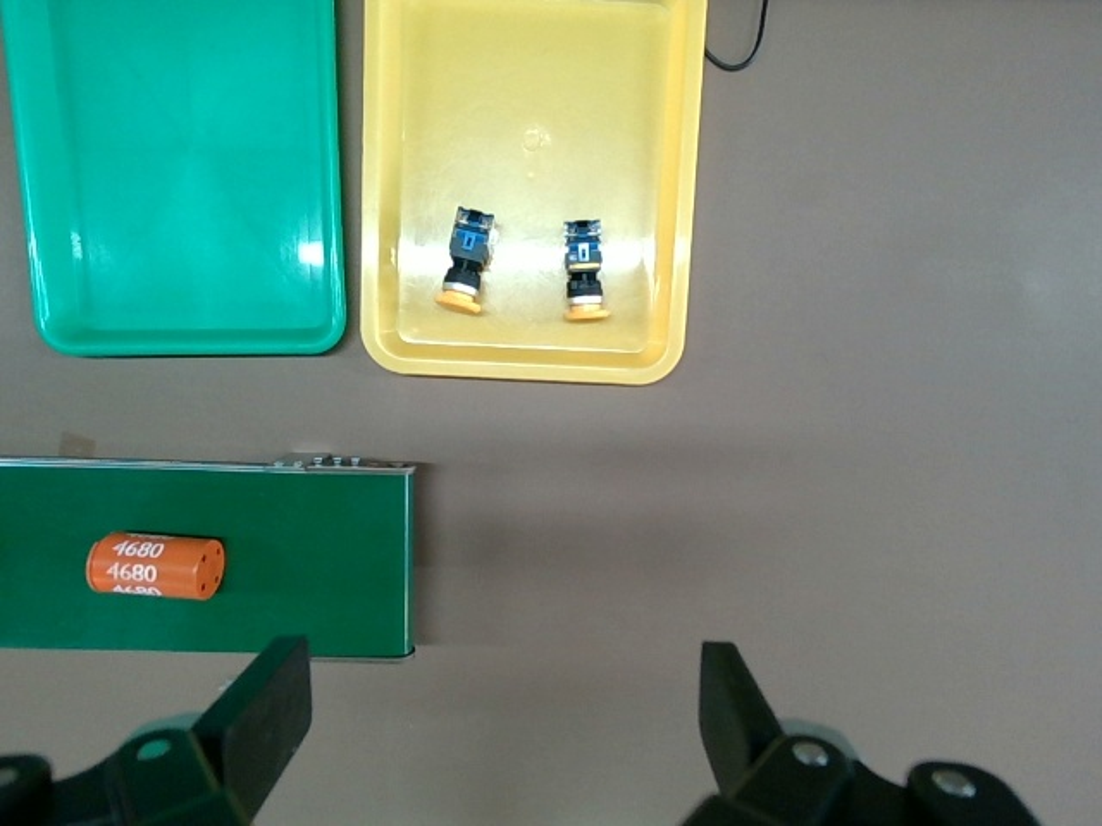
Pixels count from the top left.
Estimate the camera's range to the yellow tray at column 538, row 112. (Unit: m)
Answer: 0.547 m.
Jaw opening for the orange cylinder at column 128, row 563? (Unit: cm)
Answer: 4.4 cm.
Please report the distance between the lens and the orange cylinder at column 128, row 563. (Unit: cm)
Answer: 49.3 cm.
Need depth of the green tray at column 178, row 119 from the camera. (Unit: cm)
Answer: 54.3 cm.
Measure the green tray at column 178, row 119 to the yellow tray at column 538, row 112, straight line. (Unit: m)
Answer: 0.296 m.
